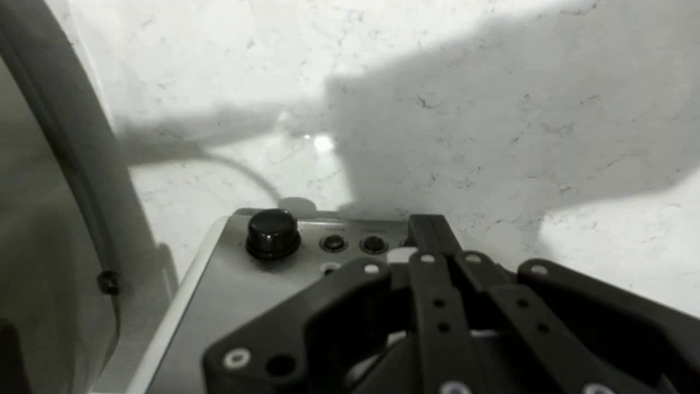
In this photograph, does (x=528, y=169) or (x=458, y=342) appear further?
(x=528, y=169)

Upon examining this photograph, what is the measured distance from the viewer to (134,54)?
8.45 inches

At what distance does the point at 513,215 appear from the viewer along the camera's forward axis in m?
0.27

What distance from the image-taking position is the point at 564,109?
22.8cm

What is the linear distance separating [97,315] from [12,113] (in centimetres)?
12.9

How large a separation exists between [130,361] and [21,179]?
0.839 ft

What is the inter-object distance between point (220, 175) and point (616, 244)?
0.27 m

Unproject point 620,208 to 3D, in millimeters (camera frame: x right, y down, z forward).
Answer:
(176, 7, 264)

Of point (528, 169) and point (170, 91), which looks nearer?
point (170, 91)

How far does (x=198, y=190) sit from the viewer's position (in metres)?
0.26

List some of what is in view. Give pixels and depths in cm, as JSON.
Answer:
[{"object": "knob", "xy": [272, 232], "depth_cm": 20.6}]

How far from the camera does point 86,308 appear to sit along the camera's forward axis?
0.763ft

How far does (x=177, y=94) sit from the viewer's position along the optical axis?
8.93 inches

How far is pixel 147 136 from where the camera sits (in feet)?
0.79

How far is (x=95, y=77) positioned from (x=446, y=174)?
0.690 ft

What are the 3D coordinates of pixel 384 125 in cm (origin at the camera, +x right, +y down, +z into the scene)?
(1.8, -4.3, 23.6)

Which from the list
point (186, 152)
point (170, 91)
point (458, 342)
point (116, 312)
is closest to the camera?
point (458, 342)

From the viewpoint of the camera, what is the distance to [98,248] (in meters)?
0.24
